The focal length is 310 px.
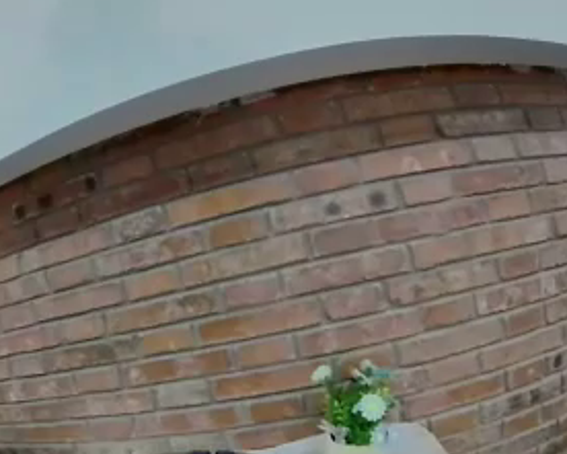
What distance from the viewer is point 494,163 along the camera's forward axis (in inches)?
24.43

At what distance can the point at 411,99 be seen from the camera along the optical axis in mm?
623

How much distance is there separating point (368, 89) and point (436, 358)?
537 millimetres

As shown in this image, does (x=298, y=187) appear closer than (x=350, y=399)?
No

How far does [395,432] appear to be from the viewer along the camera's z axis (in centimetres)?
52.1

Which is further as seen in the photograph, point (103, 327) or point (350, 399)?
point (103, 327)

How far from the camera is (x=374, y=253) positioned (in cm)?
58.3

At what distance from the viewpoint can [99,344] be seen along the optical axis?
531 millimetres

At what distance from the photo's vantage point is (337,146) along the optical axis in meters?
0.603

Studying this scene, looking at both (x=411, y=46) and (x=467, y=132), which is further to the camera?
(x=467, y=132)

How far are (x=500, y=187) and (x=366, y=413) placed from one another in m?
0.527

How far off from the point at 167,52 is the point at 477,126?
59.9 centimetres

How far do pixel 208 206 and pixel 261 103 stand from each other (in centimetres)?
22.4

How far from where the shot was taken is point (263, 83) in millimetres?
536

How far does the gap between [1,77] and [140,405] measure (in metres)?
0.730

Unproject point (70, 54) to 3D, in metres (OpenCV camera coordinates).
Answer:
(-0.348, -0.324, 0.452)

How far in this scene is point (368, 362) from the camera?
0.537m

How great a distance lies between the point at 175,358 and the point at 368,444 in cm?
38.2

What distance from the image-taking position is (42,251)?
1.798 feet

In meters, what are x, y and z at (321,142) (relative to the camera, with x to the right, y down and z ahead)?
(0.073, -0.158, 0.602)

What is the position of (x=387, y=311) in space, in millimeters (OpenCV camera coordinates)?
(199, 151, 571)
